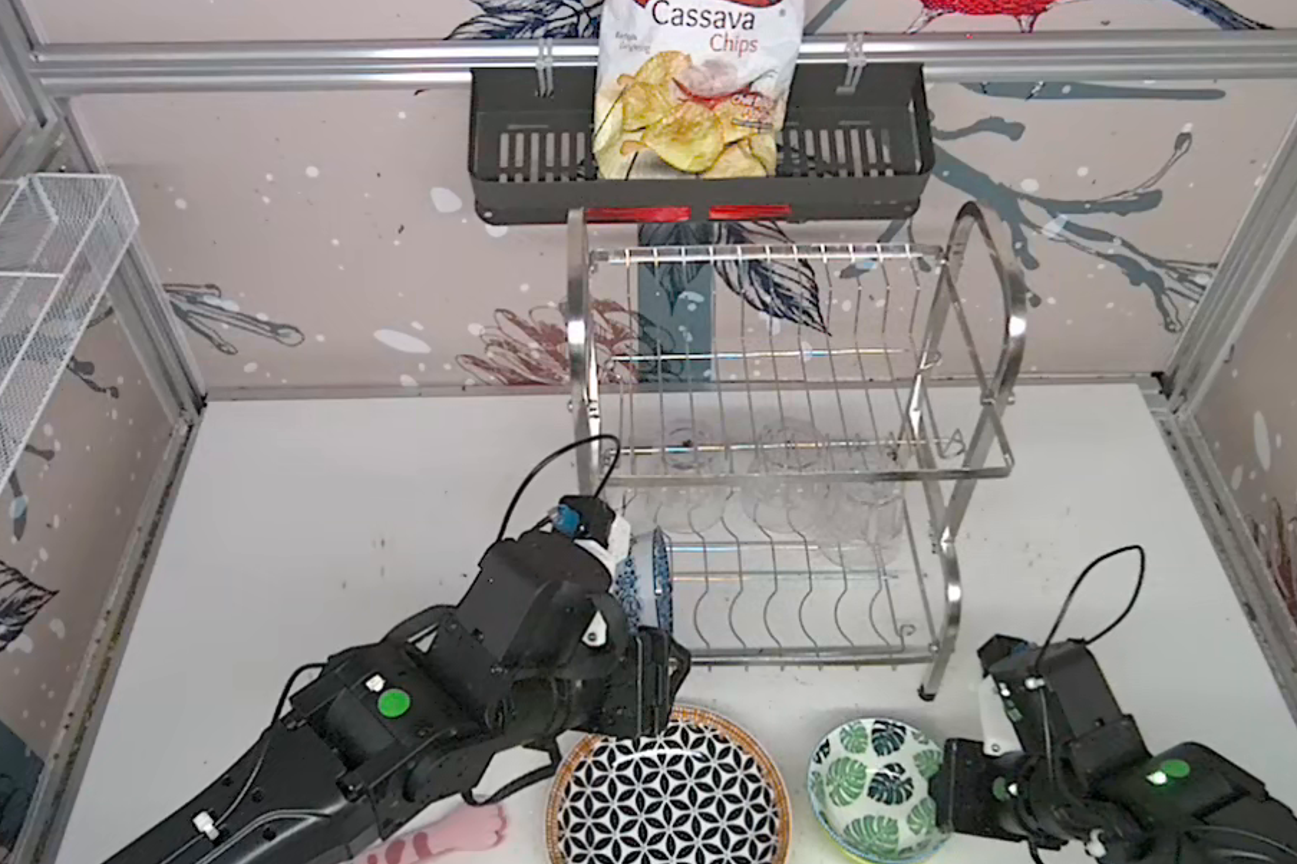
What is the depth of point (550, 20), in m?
0.959
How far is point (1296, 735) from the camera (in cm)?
95.7
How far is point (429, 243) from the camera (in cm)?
112.0
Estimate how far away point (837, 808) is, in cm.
86.3
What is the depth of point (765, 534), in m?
1.036
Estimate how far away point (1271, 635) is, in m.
1.057
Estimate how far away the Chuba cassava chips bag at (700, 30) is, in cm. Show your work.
Edges: (600, 18), (799, 43)
Real size ~ 16.7 cm
Size in the image = sqrt((799 - 600)**2 + (43 - 18)**2) = 201 px
Focal length ~ 1040 px
Depth = focal length * real size / size in the image = 1040 * 16.7 / 201 = 86.4 cm
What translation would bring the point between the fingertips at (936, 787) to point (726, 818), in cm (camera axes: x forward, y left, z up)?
2.0, 17.0, -3.3
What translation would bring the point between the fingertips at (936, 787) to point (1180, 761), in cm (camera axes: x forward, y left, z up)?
-24.2, -7.3, 8.7
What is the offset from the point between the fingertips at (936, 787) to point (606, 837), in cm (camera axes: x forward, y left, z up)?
2.0, 27.1, -4.8
